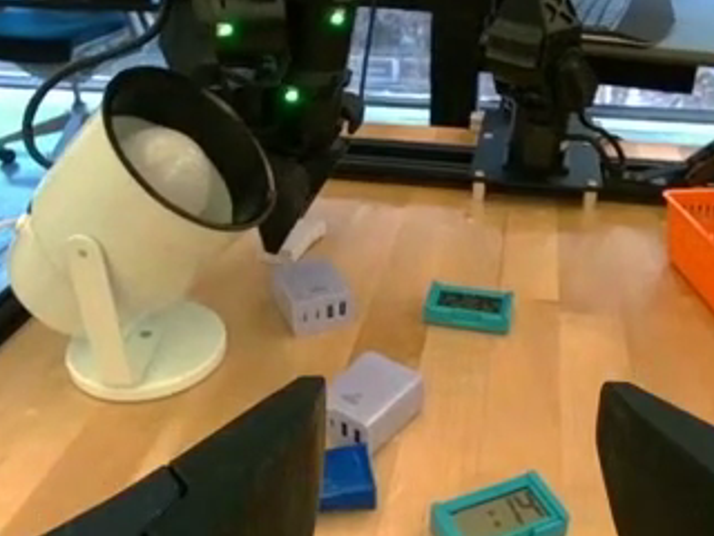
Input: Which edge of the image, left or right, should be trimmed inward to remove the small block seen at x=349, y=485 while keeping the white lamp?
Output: Right
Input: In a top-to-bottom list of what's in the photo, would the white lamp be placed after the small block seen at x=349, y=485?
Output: No
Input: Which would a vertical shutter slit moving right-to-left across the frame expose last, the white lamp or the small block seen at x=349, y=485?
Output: The white lamp
